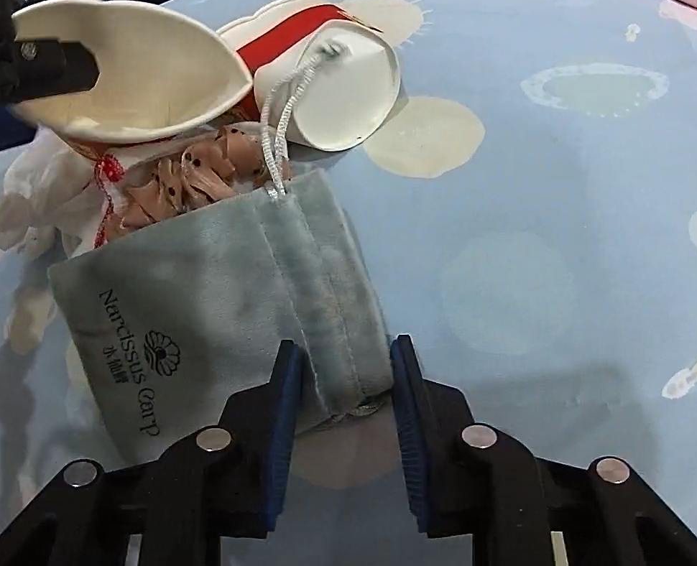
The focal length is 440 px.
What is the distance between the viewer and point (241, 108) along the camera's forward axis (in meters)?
0.13

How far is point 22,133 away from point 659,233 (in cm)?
23.2

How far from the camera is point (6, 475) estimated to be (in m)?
0.14

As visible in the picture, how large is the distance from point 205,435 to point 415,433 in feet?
0.14

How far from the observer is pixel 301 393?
11.3 cm

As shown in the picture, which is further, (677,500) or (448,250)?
(448,250)

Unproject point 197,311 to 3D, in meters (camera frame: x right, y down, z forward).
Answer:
(-0.042, 0.008, 0.121)

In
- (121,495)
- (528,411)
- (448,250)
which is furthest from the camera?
(448,250)

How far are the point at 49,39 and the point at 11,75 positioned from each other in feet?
0.06

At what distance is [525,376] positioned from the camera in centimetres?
11.6

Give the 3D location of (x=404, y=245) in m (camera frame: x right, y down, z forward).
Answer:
(0.018, -0.012, 0.144)

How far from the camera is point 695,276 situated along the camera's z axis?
0.369 feet

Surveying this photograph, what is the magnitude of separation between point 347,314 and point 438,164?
70 millimetres

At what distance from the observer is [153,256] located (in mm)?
122

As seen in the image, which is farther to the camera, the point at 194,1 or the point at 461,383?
the point at 194,1

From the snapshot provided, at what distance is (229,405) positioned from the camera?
0.09 metres

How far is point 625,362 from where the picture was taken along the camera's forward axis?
0.359ft

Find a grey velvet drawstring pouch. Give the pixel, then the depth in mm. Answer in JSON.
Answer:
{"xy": [201, 309], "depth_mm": 121}
